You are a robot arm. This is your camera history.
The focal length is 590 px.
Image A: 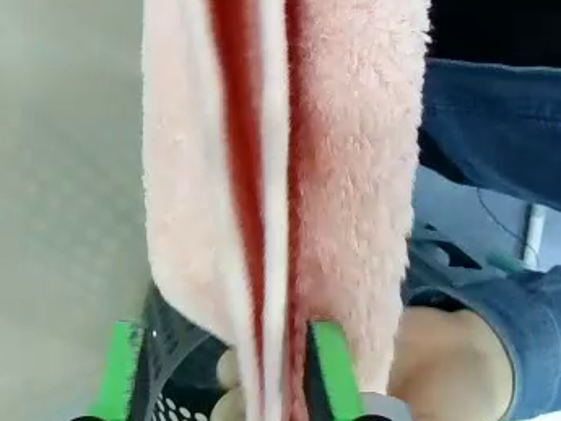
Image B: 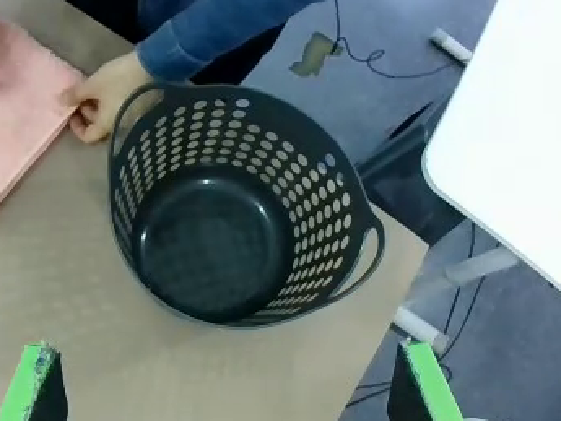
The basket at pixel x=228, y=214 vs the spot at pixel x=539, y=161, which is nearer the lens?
basket at pixel x=228, y=214
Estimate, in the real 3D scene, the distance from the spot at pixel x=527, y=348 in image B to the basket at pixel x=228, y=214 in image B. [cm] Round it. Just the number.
149
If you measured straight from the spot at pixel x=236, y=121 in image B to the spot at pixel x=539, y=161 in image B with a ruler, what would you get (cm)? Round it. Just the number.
58
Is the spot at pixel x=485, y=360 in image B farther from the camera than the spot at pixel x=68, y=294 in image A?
Yes
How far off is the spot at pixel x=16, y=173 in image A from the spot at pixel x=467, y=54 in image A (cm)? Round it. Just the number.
42
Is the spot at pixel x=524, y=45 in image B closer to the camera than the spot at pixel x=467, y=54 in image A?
No
